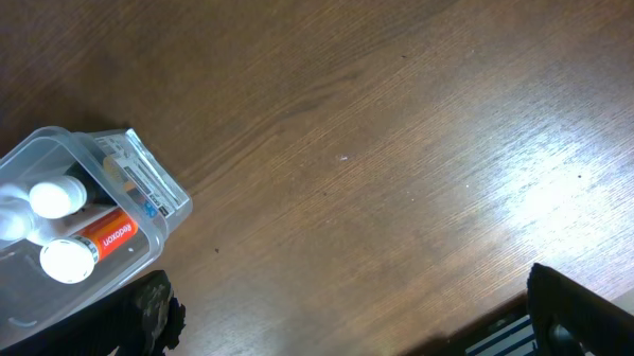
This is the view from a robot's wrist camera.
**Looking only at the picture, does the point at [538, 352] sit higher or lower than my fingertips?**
In the picture, the point at [538, 352] appears lower than the fingertips.

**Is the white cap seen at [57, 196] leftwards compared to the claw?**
yes

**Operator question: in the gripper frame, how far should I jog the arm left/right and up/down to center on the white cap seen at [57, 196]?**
The in-plane displacement from the gripper axis to the white cap seen at [57, 196] amounts to 20.7 centimetres to the left and 5.6 centimetres down.

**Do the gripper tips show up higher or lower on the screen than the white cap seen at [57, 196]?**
The gripper tips are lower in the frame.

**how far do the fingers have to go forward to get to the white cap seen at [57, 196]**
In the gripper's forward direction, the gap from the tips to the white cap seen at [57, 196] measures 14.6 centimetres.

